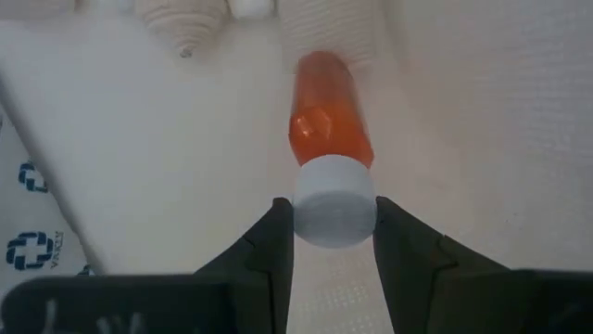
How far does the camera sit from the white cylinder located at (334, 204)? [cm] 9.2
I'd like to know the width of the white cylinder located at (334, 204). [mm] 25
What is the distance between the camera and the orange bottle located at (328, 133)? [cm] 10.8
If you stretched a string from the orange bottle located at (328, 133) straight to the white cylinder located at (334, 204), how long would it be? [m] 0.029
